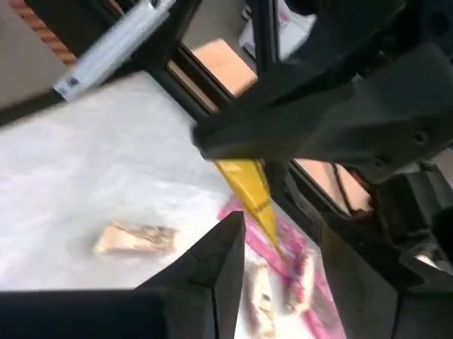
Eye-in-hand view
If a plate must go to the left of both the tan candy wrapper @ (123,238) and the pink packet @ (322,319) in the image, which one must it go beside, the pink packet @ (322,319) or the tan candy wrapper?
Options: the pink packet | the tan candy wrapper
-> the tan candy wrapper
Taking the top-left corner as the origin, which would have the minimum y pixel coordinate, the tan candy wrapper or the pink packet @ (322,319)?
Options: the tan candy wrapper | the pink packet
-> the tan candy wrapper
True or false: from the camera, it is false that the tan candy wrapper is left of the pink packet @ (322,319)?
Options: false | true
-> false
